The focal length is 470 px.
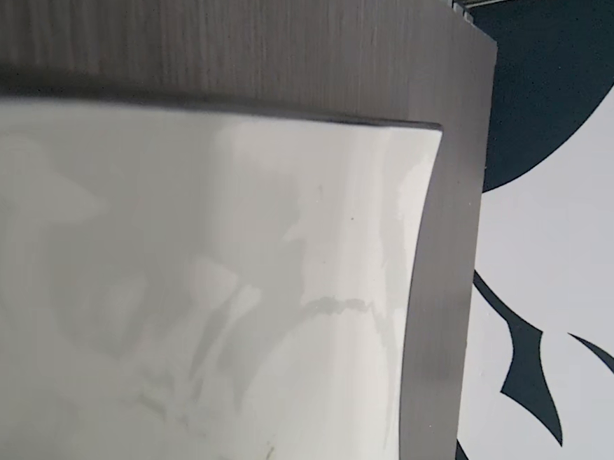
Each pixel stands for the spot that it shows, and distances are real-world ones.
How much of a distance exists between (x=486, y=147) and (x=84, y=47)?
1.123 ft

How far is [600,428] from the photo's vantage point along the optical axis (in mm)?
406

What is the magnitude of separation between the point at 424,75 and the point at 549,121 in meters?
0.188

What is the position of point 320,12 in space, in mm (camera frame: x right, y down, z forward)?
(3, -68, 171)

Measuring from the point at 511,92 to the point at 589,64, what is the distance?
5.2 cm

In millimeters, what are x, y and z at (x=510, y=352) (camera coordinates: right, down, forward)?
(177, 104, 433)

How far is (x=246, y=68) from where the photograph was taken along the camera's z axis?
140 millimetres

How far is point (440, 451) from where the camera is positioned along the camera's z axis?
376 millimetres

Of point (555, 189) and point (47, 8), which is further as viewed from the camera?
point (555, 189)

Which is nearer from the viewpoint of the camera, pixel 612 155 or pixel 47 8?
pixel 47 8

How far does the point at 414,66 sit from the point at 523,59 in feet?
0.661

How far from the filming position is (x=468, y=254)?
381mm

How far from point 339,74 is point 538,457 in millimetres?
397

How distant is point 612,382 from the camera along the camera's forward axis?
1.309ft

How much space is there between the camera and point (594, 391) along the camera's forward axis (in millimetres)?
406

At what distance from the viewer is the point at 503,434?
0.442m

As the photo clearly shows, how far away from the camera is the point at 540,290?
41.7 cm

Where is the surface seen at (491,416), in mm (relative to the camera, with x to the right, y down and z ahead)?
(169, 164, 445)

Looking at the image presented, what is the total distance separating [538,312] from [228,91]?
372 millimetres

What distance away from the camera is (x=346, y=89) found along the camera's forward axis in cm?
19.0
